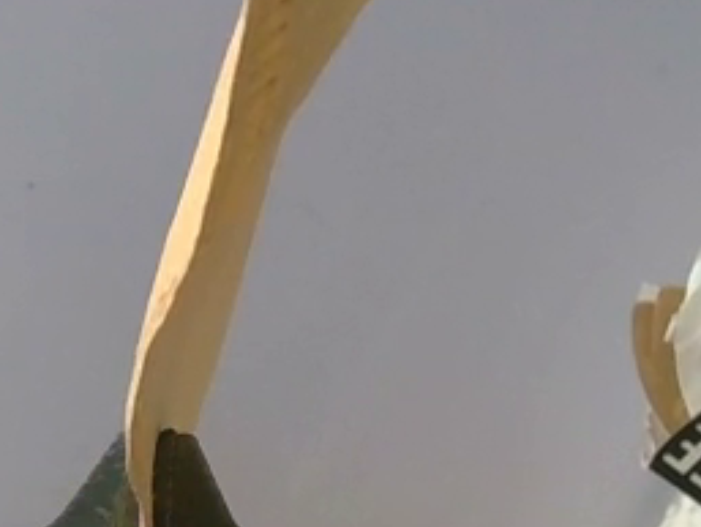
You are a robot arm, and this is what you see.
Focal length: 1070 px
measured depth of pixel (680, 356) = 0.555 meters.
measured depth of pixel (293, 402) = 0.727 meters.
range pixel (50, 80) to pixel (541, 255) = 0.364 meters.
Euclidean distance pixel (293, 402) to pixel (298, 197) = 0.140 meters.
